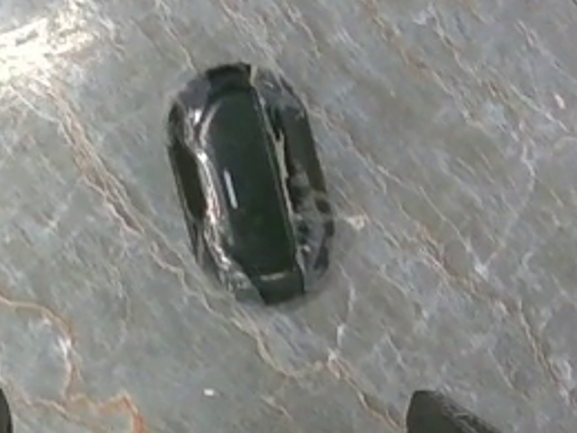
the point at (431, 198) ↔ the glossy charging case at (249, 183) distance: 0.064m
estimated depth of the point at (382, 416): 0.260m
depth offset the point at (540, 72) relative to the glossy charging case at (249, 183): 0.044m
distance camera to the point at (160, 149): 0.251m
the point at (278, 387) z-depth: 0.254m
the point at (25, 351) depth value: 0.241m
depth at the point at (431, 198): 0.266m
spatial distance the point at (358, 18) to the point at (382, 416): 0.118m
